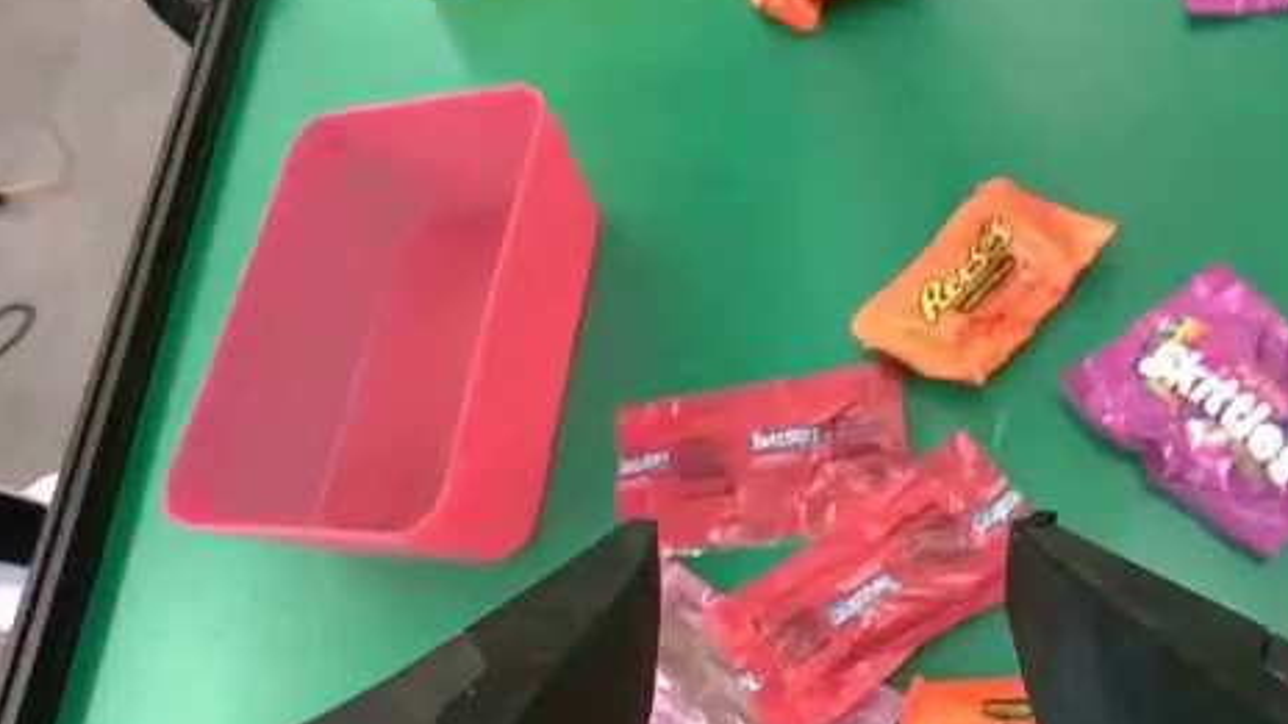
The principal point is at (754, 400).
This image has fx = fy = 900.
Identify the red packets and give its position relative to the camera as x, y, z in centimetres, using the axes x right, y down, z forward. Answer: (2.1, 6.3, 30.0)
